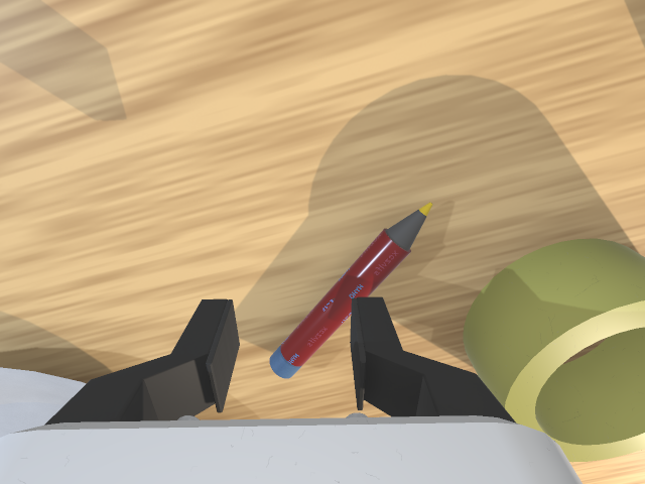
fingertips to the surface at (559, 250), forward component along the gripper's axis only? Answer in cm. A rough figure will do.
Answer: about 5 centimetres
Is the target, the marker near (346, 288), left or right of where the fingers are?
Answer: right
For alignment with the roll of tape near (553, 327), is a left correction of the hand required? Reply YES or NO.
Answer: NO
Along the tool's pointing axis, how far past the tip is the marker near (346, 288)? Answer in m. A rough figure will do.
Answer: about 0.04 metres
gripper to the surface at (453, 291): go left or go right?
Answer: right
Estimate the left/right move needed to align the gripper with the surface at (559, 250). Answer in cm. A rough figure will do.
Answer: right 13 centimetres
